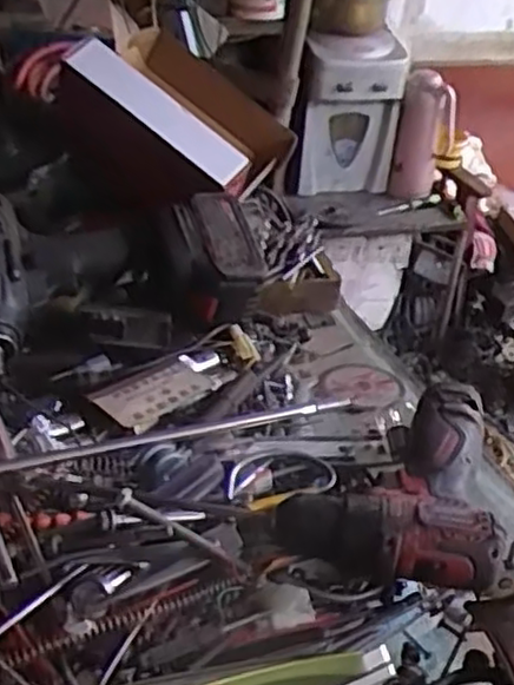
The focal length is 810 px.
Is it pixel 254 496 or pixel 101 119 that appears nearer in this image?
pixel 254 496

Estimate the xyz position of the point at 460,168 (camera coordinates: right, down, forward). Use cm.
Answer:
(67.5, -57.3, 272.5)

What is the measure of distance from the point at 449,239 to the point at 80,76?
1.83 meters

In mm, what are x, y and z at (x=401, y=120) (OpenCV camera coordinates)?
(462, -699, 2646)

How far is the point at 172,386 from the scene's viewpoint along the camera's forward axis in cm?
66.8

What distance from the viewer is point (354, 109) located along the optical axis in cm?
256.1

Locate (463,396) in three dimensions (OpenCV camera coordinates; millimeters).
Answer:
(164, 43, 631)

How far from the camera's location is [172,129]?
85.9 centimetres

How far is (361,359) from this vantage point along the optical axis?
30.42 inches

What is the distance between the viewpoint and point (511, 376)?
8.588 ft

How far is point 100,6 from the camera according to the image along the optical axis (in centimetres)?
141.1

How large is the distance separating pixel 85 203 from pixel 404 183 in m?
1.88

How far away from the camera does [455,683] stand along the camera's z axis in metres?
0.46

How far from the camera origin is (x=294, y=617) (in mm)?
484

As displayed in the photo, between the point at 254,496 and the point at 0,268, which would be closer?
the point at 254,496

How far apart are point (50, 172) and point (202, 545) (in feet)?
1.64

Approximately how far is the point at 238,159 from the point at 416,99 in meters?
1.93

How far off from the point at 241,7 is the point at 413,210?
752 millimetres

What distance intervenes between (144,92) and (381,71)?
187.6 centimetres

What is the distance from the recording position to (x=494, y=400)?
102.28 inches

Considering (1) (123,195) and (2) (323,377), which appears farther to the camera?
(1) (123,195)

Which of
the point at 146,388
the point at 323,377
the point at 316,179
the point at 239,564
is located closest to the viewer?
the point at 239,564

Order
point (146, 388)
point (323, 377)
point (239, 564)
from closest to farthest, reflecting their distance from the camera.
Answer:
point (239, 564)
point (146, 388)
point (323, 377)
